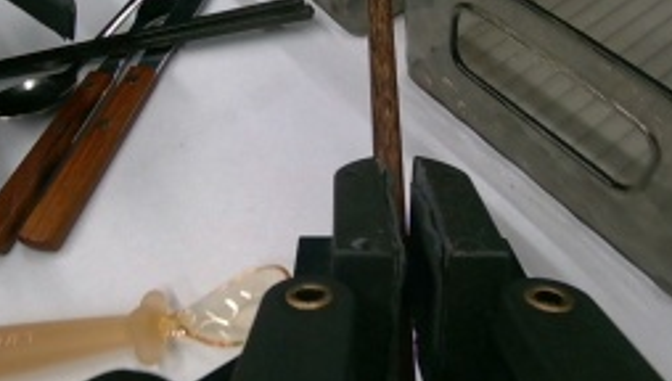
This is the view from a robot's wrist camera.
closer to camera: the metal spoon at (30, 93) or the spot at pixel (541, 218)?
the spot at pixel (541, 218)
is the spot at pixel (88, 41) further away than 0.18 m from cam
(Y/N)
Y
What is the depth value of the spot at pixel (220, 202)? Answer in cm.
24 cm
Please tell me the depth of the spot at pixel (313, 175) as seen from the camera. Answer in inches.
9 in
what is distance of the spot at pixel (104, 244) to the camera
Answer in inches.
9 in
